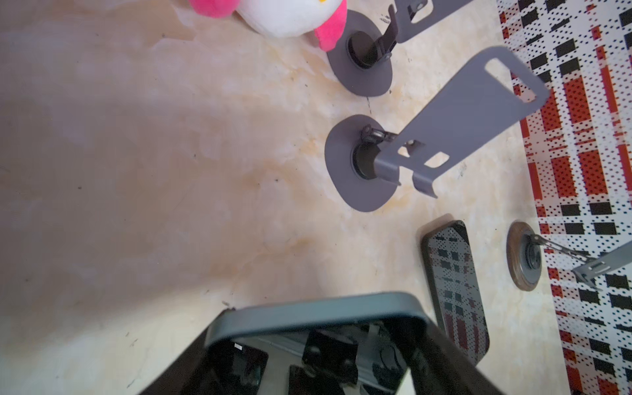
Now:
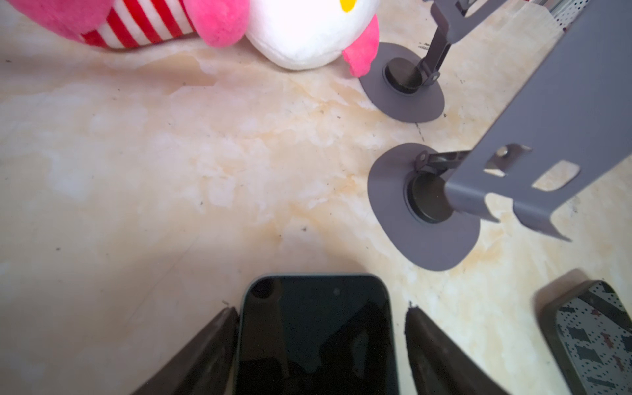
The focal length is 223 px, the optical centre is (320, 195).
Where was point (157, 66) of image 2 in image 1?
[132, 11]
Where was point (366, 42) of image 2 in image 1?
[334, 24]
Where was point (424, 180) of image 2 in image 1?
[365, 147]
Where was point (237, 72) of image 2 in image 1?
[214, 27]
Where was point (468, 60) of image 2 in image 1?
[418, 39]
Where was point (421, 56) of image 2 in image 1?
[380, 32]
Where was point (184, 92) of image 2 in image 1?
[165, 45]
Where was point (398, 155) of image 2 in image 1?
[350, 124]
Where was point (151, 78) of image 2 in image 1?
[128, 24]
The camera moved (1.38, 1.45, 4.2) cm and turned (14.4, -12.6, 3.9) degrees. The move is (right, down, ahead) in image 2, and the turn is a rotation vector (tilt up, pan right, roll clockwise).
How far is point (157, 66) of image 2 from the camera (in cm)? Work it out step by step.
In image 1: (132, 11)
Lens distortion: small, but non-square pixels can throw off triangulation
Estimated depth ≈ 13.3 cm
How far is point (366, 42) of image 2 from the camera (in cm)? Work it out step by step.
In image 1: (334, 24)
Lens distortion: small, but non-square pixels can throw off triangulation
Estimated depth ≈ 14.4 cm
